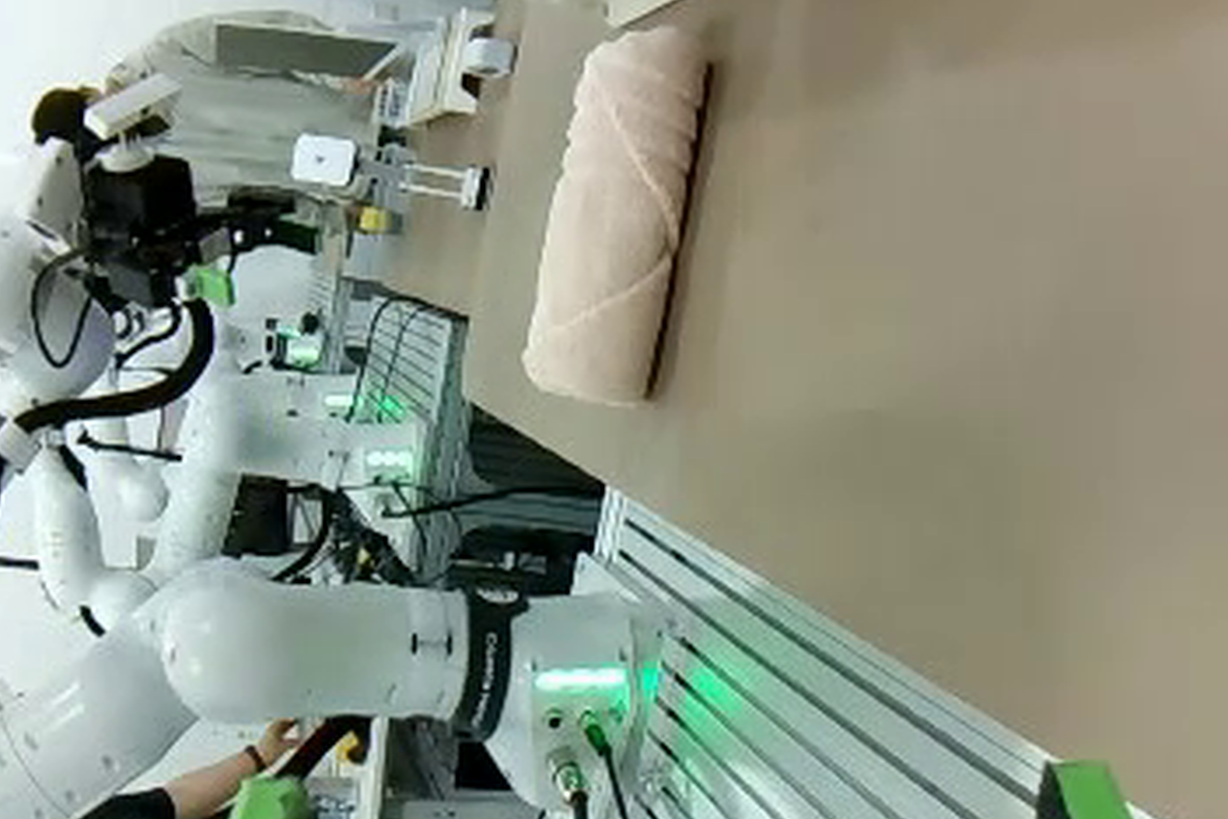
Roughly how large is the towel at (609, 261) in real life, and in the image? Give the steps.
True span ~ 21.3 cm
Opposite edges: (584, 401), (653, 29)
Span in pixels = sqrt((653 - 584)**2 + (401 - 29)**2) = 378 px
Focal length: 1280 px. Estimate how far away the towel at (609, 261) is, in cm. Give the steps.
Distance from the camera = focal length * true span / span in pixels = 1280 * 21.3 / 378 = 72.1 cm
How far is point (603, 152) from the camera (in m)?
0.69
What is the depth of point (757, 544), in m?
0.59
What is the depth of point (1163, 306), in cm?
36.3
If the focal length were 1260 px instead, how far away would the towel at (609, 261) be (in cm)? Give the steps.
Distance from the camera = focal length * true span / span in pixels = 1260 * 21.3 / 378 = 71.0 cm
